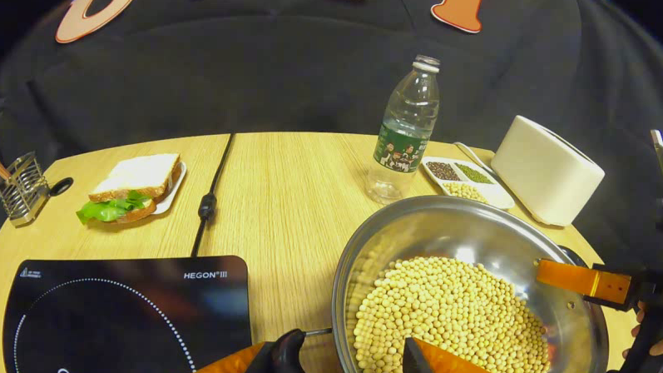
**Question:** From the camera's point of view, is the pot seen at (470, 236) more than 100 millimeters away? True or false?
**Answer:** True.

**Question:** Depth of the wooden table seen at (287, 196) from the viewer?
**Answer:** 342 millimeters.

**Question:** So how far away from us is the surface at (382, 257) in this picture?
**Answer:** 219 millimeters.

